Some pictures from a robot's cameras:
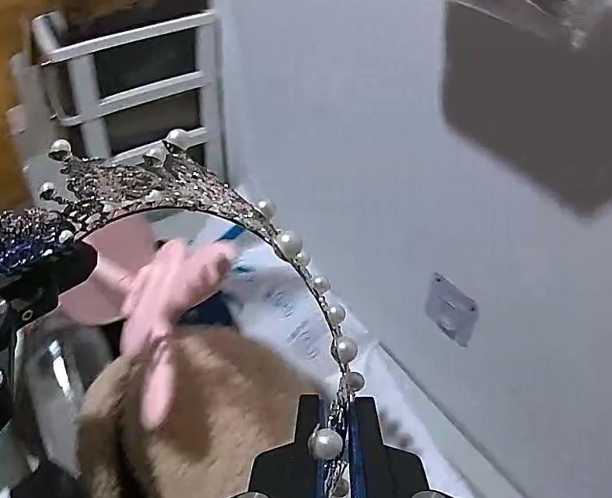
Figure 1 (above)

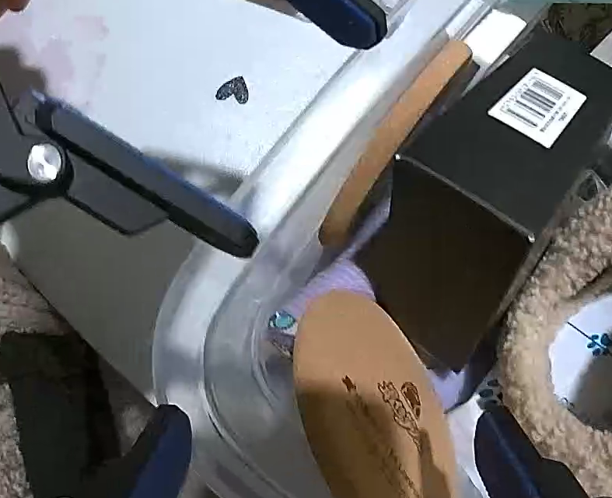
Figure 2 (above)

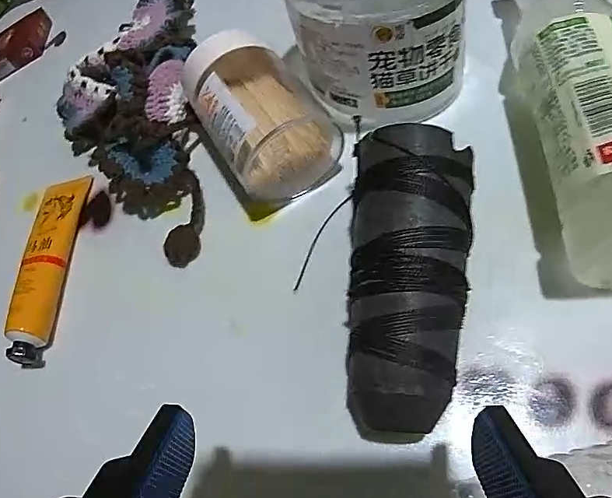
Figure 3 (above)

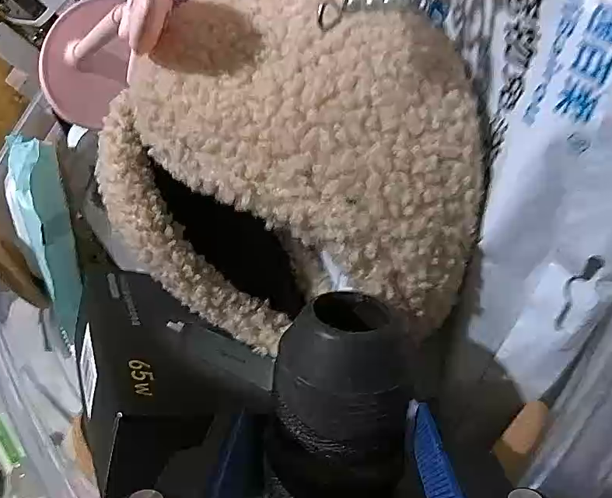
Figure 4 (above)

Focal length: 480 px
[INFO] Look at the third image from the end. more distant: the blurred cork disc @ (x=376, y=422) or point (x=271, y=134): Point (x=271, y=134).
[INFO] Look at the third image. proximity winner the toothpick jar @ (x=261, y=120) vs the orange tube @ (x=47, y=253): The toothpick jar.
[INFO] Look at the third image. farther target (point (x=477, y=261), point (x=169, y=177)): Point (x=169, y=177).
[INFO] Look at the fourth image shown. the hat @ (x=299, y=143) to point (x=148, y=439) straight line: 9.6 cm.
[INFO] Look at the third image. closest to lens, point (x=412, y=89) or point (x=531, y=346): Point (x=531, y=346).
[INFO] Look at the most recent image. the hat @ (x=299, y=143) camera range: 12.1 cm.
